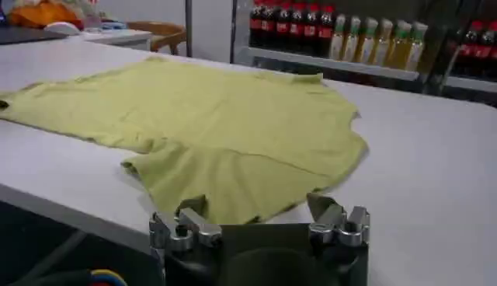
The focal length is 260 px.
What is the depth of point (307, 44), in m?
1.338
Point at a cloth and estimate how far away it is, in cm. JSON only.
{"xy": [244, 138], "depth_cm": 34.0}
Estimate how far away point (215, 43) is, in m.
2.036
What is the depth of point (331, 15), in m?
1.246
